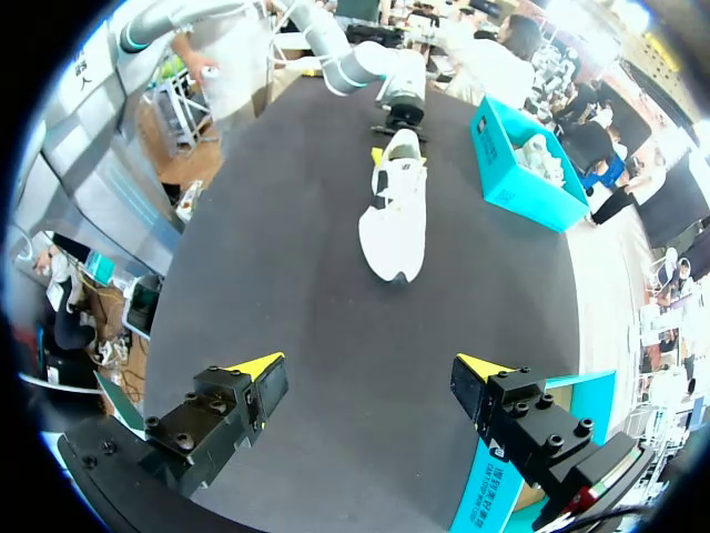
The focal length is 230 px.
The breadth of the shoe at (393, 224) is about 91 mm.
